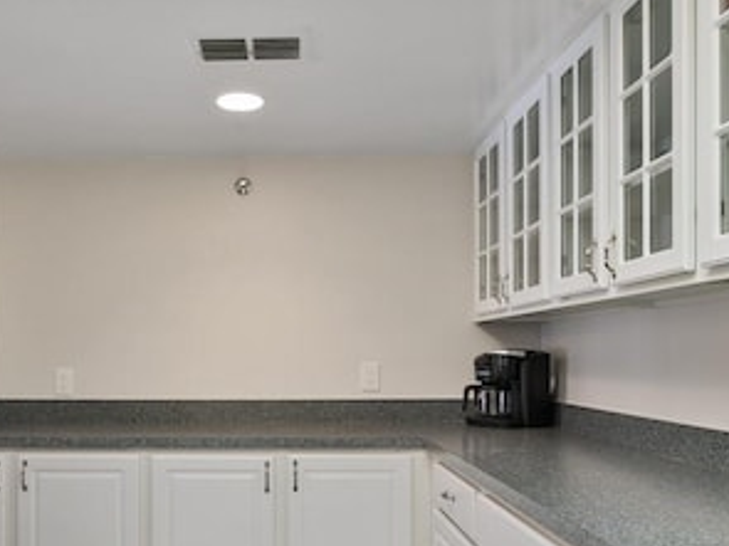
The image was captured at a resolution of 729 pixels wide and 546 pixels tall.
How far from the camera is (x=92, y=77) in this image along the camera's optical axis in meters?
2.43

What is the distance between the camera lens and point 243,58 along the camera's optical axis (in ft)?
7.58

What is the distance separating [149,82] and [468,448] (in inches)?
60.2

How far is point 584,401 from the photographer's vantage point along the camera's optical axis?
2.95 metres

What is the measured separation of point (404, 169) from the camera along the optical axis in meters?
3.54

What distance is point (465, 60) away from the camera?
8.09 feet

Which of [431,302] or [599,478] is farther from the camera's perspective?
[431,302]

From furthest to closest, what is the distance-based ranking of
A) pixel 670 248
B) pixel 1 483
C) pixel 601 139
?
pixel 1 483 → pixel 601 139 → pixel 670 248

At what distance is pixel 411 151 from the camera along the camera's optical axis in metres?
3.48

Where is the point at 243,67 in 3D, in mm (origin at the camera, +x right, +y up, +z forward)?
(-371, 603, 2395)

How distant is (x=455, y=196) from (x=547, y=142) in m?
1.04

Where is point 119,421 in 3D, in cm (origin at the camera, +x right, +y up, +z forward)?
(-106, -64, 324)

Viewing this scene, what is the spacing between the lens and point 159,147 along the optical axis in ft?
10.6

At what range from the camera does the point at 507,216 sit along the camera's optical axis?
2.96 meters

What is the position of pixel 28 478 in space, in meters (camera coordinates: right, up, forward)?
(-1.23, -0.74, 2.67)

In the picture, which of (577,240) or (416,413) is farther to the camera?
(416,413)

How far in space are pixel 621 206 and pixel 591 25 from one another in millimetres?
514

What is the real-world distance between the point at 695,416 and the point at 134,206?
233 cm

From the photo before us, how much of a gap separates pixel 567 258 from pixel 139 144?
1.76 meters

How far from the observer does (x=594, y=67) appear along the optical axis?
2.18 metres

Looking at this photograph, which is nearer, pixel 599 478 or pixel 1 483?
pixel 599 478

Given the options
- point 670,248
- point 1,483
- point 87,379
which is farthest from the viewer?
point 87,379

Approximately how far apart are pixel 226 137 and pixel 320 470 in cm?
135
